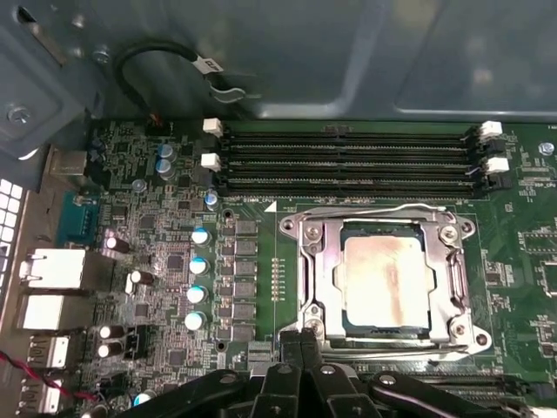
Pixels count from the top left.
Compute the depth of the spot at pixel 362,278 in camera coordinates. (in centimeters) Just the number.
16.7
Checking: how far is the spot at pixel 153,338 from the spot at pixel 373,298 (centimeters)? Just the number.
10.8
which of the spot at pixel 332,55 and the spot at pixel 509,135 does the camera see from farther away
spot at pixel 509,135
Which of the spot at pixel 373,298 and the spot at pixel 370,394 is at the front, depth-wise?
spot at pixel 370,394
